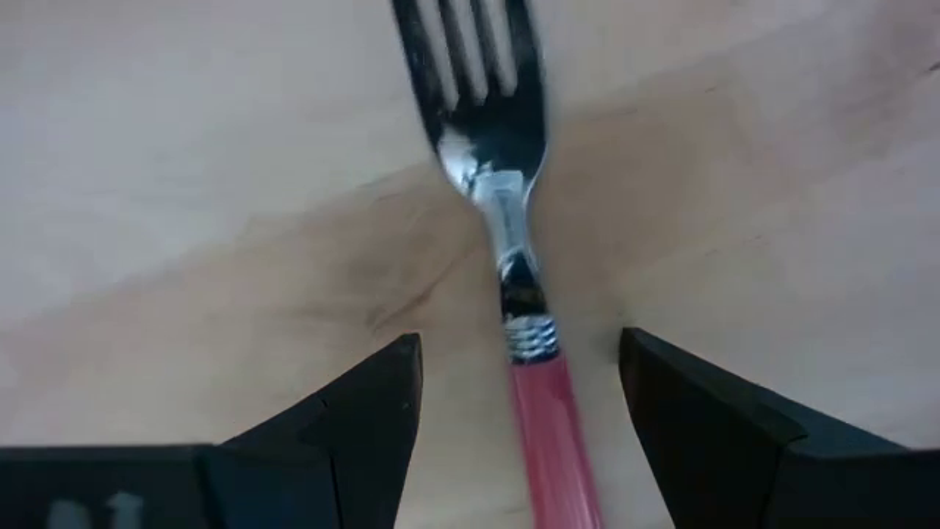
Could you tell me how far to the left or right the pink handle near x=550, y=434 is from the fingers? 7 millimetres right.
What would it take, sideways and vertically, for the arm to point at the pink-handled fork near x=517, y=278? 1 millimetre left, 18 millimetres up.
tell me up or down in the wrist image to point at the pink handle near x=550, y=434 Down.
